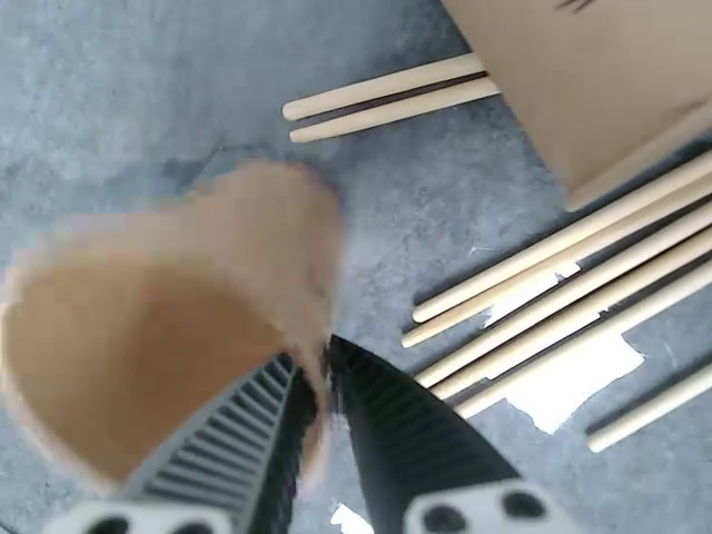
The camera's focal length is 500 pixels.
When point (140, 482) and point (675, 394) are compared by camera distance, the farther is point (675, 394).
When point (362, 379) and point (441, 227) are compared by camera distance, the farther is point (441, 227).
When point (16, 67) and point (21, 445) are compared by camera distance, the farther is point (21, 445).
